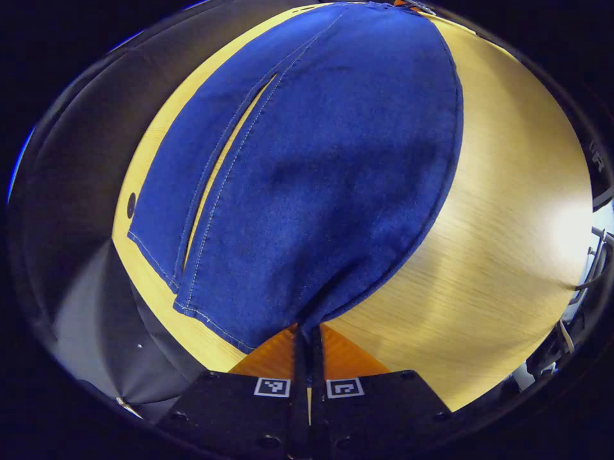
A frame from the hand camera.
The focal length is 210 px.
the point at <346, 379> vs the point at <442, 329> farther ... point at <442, 329>
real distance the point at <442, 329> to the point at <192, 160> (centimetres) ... 32.4
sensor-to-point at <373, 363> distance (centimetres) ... 8.0
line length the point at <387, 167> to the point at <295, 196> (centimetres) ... 7.4
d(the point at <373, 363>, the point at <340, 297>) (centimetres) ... 6.2
